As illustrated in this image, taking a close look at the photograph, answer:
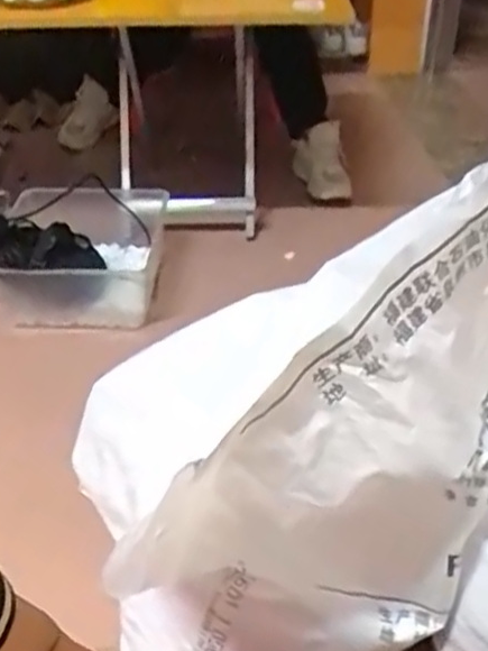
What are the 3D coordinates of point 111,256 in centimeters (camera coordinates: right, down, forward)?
(-27.4, -14.3, 152.4)

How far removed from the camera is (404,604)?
693 mm

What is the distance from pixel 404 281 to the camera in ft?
1.634

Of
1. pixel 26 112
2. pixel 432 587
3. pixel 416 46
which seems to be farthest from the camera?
pixel 26 112

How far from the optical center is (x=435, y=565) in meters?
0.661

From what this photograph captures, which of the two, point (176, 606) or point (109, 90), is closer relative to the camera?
point (176, 606)

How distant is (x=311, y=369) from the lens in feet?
1.563

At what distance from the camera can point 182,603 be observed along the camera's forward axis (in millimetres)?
727

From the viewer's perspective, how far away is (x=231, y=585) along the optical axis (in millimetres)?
696

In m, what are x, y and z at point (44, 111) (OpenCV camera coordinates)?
(-0.550, -0.589, 2.015)

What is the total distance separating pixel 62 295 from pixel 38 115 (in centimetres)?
90.8

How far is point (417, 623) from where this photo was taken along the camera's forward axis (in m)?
0.692

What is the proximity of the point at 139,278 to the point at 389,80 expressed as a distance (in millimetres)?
1000

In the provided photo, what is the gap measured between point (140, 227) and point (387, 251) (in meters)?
0.936

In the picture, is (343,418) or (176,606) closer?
(343,418)

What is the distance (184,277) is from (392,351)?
138.9 cm

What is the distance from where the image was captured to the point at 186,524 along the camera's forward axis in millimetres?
523

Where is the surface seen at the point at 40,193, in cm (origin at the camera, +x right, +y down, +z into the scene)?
(-39.8, -25.8, 143.7)

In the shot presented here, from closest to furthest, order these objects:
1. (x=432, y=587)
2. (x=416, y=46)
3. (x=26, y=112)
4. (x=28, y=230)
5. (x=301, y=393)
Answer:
(x=301, y=393) → (x=432, y=587) → (x=28, y=230) → (x=416, y=46) → (x=26, y=112)

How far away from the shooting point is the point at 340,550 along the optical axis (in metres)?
0.680

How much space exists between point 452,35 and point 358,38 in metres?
0.279

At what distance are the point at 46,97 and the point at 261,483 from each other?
1753mm

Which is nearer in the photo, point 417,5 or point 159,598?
point 159,598
